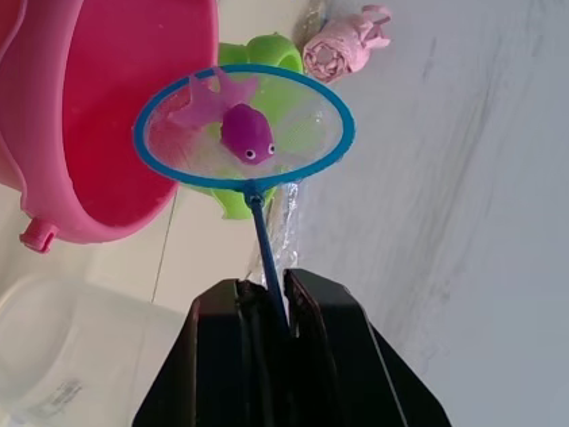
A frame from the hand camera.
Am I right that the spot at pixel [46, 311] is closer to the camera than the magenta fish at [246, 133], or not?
no
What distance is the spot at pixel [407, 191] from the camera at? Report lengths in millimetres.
Looks like 816 millimetres.
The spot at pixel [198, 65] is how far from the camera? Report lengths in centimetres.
The spot at pixel [198, 65] sits about 22.0 centimetres away.
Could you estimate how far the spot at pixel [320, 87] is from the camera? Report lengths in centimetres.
20.0 centimetres or so.
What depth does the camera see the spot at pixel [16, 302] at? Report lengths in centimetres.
It's 29.2 centimetres away.
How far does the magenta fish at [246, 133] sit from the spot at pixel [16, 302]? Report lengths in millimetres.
Best guess: 199 millimetres.
